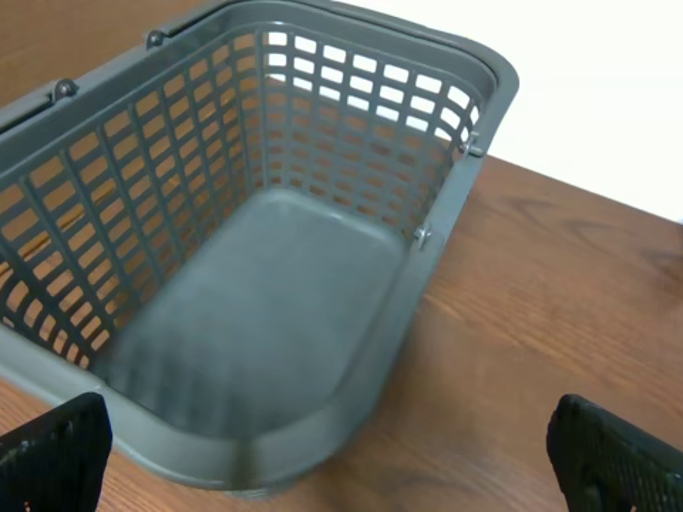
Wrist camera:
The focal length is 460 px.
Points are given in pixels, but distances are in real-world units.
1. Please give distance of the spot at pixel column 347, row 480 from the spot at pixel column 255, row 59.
The segment joining the spot at pixel column 347, row 480 and the spot at pixel column 255, row 59 has a length of 17.6 inches.
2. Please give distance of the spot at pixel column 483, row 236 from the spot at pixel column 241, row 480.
The segment joining the spot at pixel column 483, row 236 and the spot at pixel column 241, row 480 has a length of 21.5 inches.
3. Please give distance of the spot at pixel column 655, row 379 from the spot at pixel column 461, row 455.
The segment joining the spot at pixel column 655, row 379 and the spot at pixel column 461, row 455 has a length of 10.1 inches.
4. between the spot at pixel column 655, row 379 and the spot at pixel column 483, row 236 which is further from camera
Of the spot at pixel column 655, row 379 and the spot at pixel column 483, row 236, the one farther from the camera is the spot at pixel column 483, row 236.
